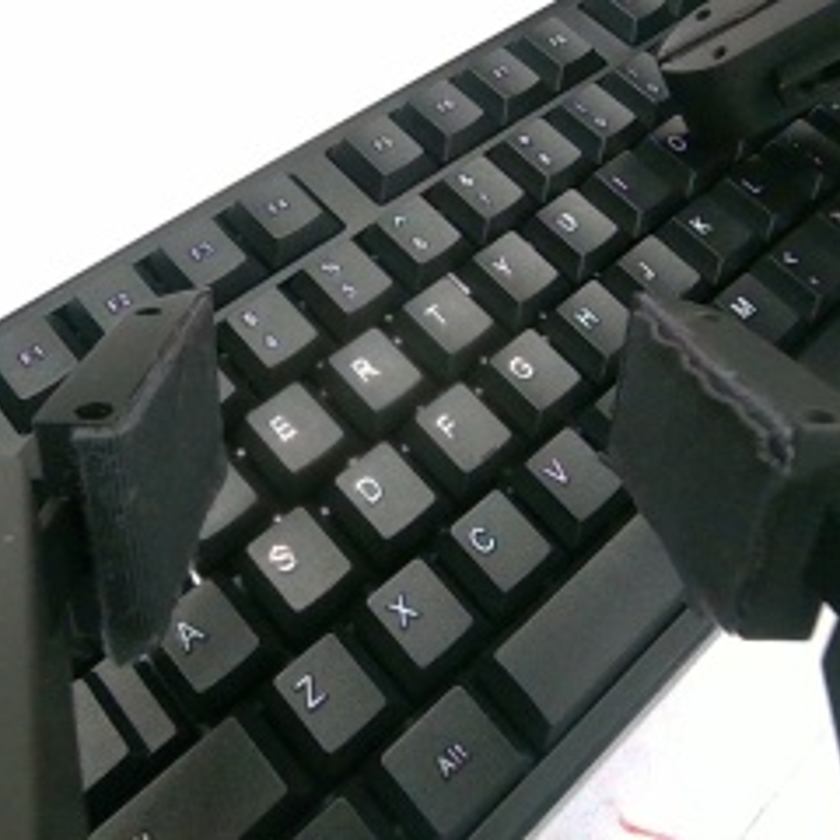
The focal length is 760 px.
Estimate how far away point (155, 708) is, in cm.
11.5
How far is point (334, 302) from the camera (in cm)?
14.7
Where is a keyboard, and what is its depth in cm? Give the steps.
Location: (425, 260)
Endpoints: (315, 136), (646, 700)
Apparent size = sqrt((646 - 315)^2 + (700 - 136)^2) = 654 px
Real size: about 13.3 cm
Depth = focal length * real size / apparent size = 760 * 13.3 / 654 = 15.5 cm
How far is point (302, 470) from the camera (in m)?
0.132
